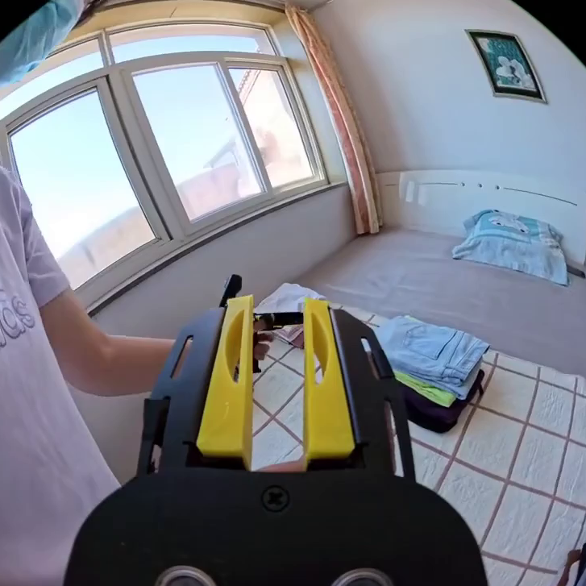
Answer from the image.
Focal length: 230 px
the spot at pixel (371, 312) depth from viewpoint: 44.5 inches.
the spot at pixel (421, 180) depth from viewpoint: 70.0 inches.
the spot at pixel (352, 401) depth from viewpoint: 2.7 inches.
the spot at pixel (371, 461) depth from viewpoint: 2.0 inches.
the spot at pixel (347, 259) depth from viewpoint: 69.7 inches.
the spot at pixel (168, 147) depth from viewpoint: 45.8 inches.
